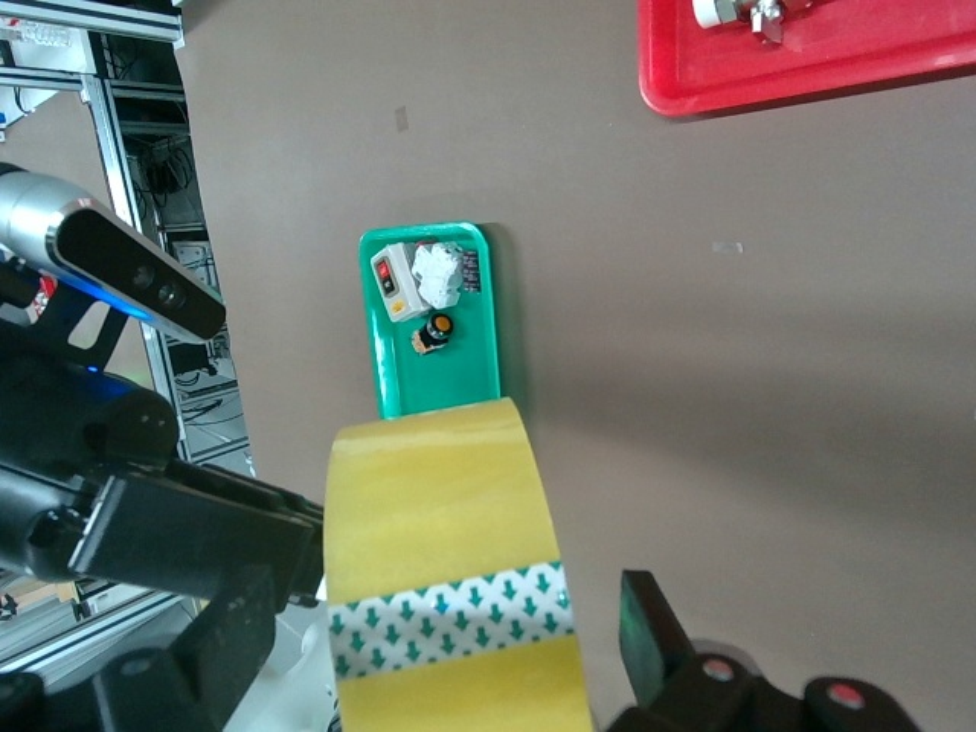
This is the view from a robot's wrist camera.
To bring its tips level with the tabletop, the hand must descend 46.1 centimetres.
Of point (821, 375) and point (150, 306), point (821, 375) is lower.
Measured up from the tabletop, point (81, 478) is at 51.7 centimetres.
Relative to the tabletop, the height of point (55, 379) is 51.3 centimetres.
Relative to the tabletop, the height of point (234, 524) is 47.7 centimetres.
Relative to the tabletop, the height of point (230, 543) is 48.0 centimetres.
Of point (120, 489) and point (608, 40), point (120, 489) is higher.
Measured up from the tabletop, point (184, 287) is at 46.3 centimetres.
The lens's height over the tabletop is 55.3 centimetres.
